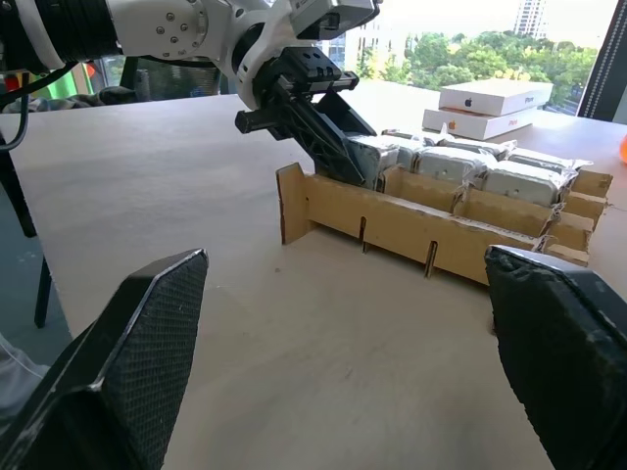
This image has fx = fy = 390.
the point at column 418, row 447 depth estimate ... 133 millimeters
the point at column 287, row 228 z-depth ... 256 millimeters
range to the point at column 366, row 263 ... 237 millimeters
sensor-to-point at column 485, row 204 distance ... 240 millimeters
